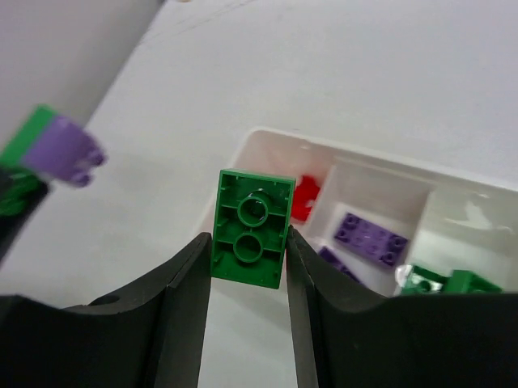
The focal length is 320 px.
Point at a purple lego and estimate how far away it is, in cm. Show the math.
Location: (375, 242)
Endpoints: (340, 227), (400, 255)
Size in pixels = √((400 − 340)² + (255 − 227)²) = 66 px
Real size ≈ 5.9 cm
Depth = focal length × real size / size in pixels = 320 × 5.9 / 66 = 28.6 cm
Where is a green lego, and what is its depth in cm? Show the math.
Location: (254, 201)
Endpoints: (242, 281), (258, 174)
Size in pixels = √((258 − 242)² + (281 − 174)²) = 108 px
Real size ≈ 4.6 cm
Depth = focal length × real size / size in pixels = 320 × 4.6 / 108 = 13.6 cm
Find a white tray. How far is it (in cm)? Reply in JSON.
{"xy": [457, 217], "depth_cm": 27.7}
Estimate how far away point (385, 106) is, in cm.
37.9
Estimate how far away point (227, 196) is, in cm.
14.2
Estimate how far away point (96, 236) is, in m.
0.449
